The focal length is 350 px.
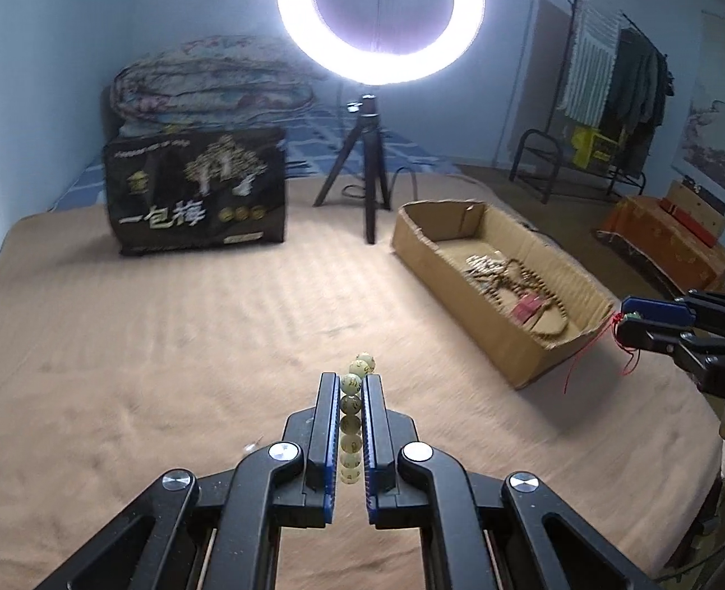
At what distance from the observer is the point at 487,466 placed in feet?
0.775

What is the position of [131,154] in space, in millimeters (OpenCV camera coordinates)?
(-271, -168, 317)

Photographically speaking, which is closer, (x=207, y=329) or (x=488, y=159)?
(x=207, y=329)

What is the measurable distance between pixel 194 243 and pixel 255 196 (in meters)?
0.098

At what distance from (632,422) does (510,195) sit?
171.4cm

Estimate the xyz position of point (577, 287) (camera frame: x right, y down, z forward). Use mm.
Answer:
(271, -9, 375)

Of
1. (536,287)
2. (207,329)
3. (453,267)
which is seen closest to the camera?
(207,329)

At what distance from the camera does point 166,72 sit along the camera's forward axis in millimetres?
776

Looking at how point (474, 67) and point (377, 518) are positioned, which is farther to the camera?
point (474, 67)

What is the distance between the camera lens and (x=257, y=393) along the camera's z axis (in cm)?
26.3

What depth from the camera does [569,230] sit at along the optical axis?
1518 mm

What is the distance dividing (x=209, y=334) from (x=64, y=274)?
249 mm

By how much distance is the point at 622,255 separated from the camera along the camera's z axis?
140.7 centimetres

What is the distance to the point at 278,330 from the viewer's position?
31.9cm

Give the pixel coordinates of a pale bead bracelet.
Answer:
[352,420]

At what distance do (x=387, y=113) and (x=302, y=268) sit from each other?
1.604 metres

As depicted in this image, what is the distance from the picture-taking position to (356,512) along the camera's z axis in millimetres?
200

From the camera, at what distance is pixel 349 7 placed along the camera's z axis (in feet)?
1.038
